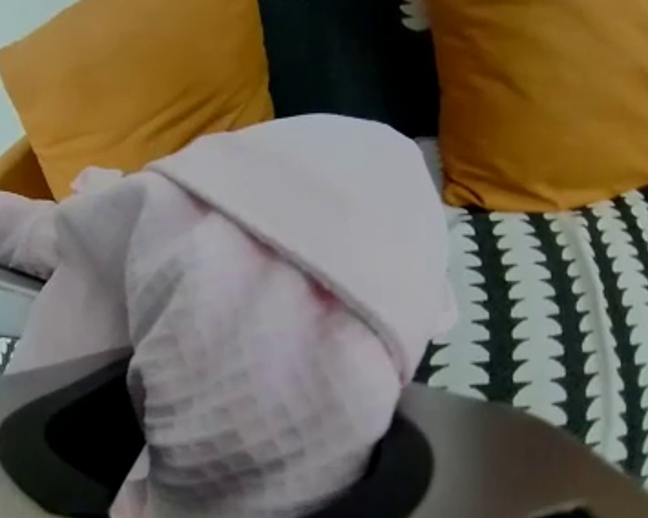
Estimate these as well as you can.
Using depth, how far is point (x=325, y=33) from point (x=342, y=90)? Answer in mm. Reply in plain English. Straight-line distance, point (x=325, y=33) to point (x=342, y=90): 85 mm.
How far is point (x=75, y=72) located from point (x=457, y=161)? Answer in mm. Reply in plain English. The distance separating point (x=75, y=72) and point (x=457, y=161) is roughly 521 mm.
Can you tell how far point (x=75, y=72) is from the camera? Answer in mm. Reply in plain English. Point (x=75, y=72) sits 189 mm from the camera.
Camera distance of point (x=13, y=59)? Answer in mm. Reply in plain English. The distance between the lens and point (x=13, y=59) is 170 mm.
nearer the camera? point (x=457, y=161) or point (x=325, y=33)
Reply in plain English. Between point (x=325, y=33) and point (x=457, y=161), the nearer to the camera turns out to be point (x=325, y=33).
